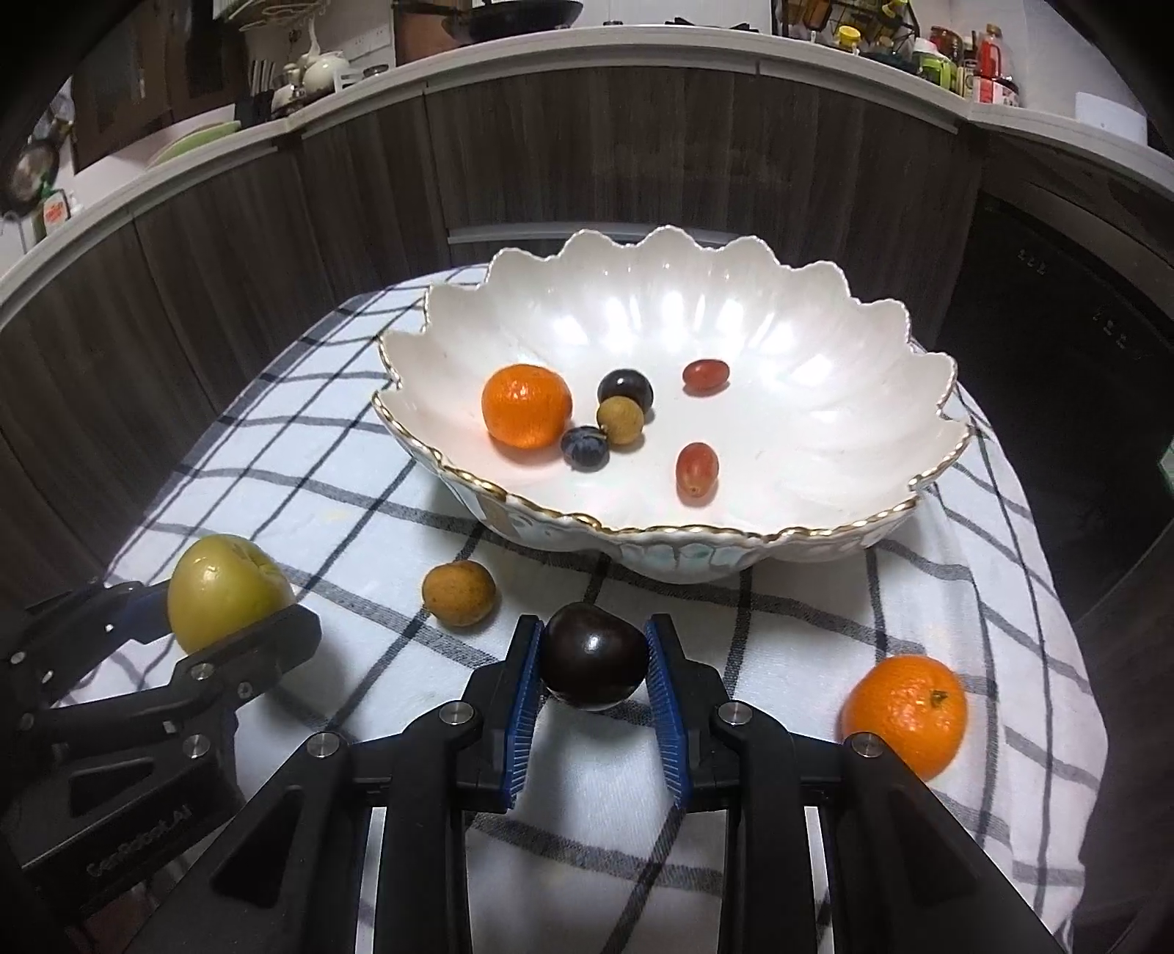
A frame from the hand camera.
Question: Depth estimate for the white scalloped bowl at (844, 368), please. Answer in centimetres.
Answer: 22.8 centimetres

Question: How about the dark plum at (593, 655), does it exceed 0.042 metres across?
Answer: no

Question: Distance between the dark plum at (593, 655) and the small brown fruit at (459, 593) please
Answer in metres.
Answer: 0.069 metres

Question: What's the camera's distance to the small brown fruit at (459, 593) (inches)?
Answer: 6.1 inches

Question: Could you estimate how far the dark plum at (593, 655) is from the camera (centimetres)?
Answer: 10.6 centimetres

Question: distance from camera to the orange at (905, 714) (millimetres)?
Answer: 101 millimetres

